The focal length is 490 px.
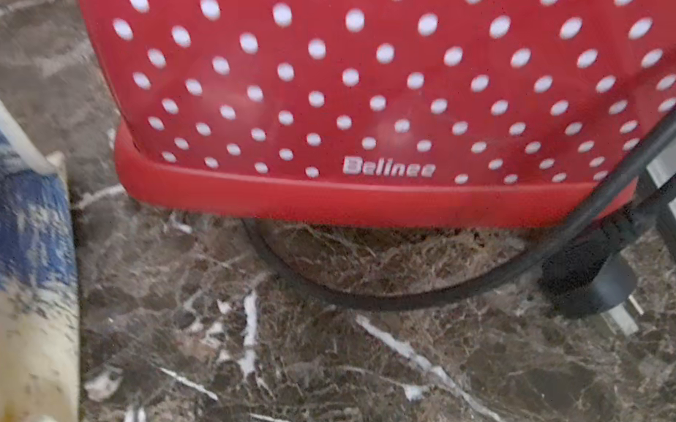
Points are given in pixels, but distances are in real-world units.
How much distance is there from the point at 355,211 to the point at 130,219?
0.403ft

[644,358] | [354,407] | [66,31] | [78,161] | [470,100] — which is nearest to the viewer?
[470,100]

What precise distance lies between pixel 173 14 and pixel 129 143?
3.78 inches

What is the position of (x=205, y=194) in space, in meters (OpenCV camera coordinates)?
(-0.067, -0.008, 0.243)

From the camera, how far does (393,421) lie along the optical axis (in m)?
0.225

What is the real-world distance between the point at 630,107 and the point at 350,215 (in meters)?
0.127

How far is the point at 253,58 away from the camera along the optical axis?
0.177m

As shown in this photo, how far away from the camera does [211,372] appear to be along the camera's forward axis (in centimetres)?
22.7

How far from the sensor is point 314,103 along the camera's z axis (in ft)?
0.639

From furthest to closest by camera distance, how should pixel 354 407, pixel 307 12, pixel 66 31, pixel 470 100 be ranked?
pixel 66 31 > pixel 354 407 > pixel 470 100 > pixel 307 12

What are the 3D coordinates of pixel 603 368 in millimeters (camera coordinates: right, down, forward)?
(128, 72, 248)

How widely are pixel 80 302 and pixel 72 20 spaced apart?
201mm

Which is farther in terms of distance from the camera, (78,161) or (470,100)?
(78,161)

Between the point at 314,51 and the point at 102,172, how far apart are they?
166mm

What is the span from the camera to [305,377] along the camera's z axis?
23.1 centimetres

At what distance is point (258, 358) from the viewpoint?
0.233 meters

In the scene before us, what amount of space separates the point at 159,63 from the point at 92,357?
13.4 cm

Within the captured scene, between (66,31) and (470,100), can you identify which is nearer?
(470,100)

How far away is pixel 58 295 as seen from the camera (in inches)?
8.89

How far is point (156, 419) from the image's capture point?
21.4 centimetres

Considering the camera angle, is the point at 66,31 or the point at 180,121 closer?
the point at 180,121

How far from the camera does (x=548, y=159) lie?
23.1 cm

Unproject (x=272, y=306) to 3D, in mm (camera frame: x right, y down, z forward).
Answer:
(-34, 45, 246)
